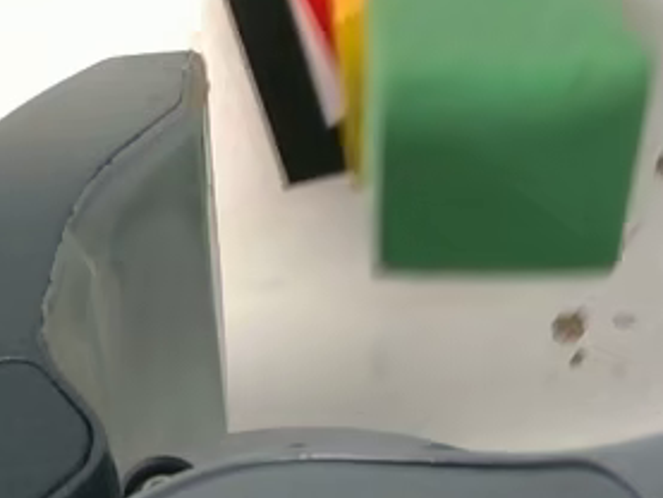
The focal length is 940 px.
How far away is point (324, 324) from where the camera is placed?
0.323 meters

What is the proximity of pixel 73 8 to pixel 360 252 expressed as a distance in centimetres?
11.9

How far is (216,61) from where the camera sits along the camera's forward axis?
266mm

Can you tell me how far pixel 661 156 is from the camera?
11.44 inches

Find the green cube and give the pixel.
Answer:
[499, 123]

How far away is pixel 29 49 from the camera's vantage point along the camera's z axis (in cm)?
26.1

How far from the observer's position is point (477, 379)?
0.339 meters

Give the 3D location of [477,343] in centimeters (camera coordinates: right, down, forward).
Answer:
(4.8, 3.1, 33.0)

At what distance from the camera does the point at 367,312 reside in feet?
1.053

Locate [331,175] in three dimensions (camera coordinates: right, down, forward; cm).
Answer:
(0.0, -2.3, 29.0)

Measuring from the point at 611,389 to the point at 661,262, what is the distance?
0.176 ft

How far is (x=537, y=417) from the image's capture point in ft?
1.148

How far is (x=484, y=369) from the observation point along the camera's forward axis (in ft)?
1.105
